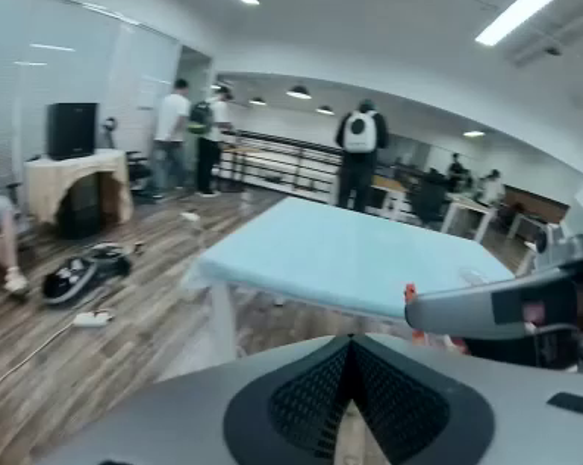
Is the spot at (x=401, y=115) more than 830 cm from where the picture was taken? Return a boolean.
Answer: false
